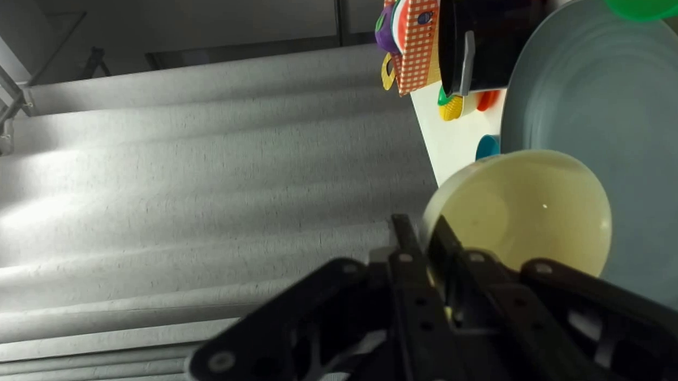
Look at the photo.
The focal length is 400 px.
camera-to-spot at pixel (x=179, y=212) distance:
127.8 cm
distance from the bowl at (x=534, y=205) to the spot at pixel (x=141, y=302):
113.8 cm
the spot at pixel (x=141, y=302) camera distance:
108.4 cm
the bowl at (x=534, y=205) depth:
18.3 cm
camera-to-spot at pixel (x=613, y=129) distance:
30.0 cm
